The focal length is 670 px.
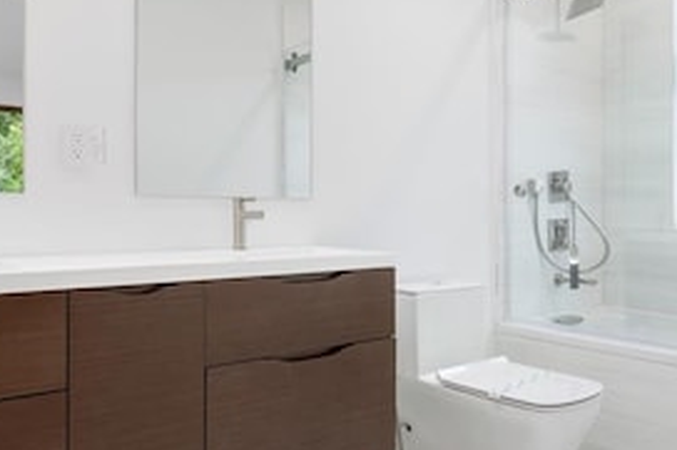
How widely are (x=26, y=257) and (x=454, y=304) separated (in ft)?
4.55

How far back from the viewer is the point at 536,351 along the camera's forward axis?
2.67 meters

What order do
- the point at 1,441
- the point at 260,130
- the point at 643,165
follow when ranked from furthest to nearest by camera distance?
the point at 643,165
the point at 260,130
the point at 1,441

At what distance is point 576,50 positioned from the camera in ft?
9.79

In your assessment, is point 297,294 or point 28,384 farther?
point 297,294

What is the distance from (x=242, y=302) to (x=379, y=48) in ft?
4.14

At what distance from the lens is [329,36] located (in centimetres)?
233

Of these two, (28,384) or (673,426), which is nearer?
(28,384)

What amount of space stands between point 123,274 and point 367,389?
0.76m

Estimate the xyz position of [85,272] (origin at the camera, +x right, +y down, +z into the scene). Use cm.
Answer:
(-51, 10, 138)

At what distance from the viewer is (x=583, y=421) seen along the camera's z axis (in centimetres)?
201

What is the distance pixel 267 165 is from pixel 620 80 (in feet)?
5.61

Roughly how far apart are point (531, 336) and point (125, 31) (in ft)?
6.16

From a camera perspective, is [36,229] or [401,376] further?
[401,376]

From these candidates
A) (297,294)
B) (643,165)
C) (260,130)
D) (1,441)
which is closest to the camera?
(1,441)

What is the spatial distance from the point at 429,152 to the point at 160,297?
143 cm

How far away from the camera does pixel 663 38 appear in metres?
2.69

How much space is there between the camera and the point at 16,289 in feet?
4.30

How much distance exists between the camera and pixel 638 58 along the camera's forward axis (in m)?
2.81

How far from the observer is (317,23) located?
7.54 ft

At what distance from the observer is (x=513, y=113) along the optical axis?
2.90 m

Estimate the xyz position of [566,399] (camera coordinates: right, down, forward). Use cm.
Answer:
(68, 52, 198)

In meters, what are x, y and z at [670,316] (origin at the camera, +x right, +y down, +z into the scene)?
(1.28, 0.35, 2.53)
